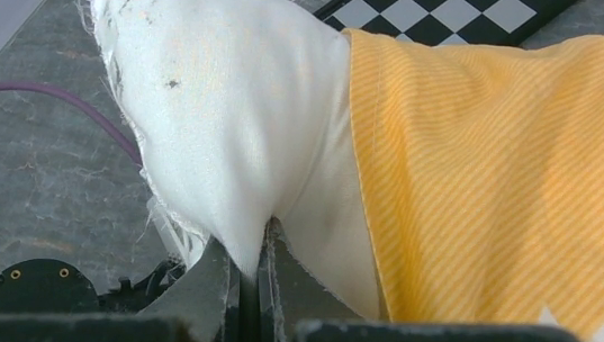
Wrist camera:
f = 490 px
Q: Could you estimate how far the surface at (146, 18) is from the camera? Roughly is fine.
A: 14 centimeters, roughly.
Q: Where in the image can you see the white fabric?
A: (221, 95)
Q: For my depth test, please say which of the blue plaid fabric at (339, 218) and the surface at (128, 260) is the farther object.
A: No blue plaid fabric in view, so I can't say.
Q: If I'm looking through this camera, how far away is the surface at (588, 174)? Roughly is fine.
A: Maybe 15 centimeters.
